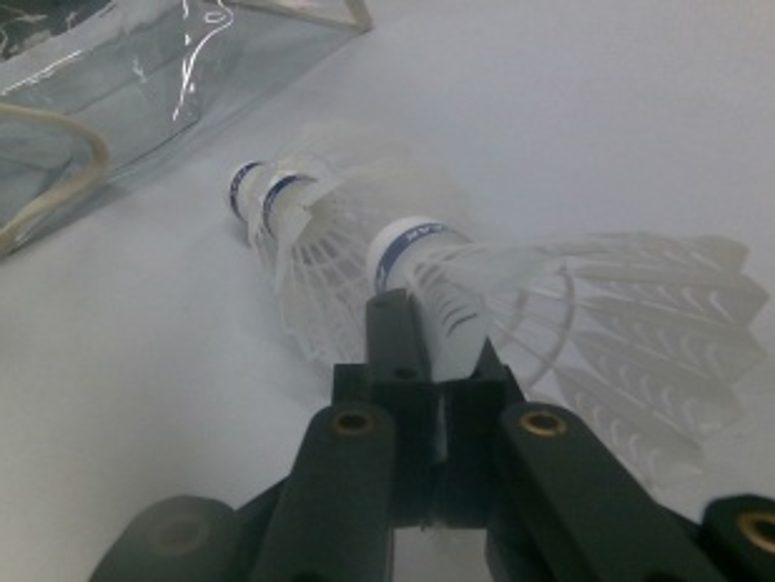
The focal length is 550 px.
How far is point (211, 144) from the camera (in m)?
0.28
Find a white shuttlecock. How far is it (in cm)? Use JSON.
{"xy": [615, 314], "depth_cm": 12.6}
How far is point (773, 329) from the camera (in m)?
0.15
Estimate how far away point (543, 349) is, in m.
0.13
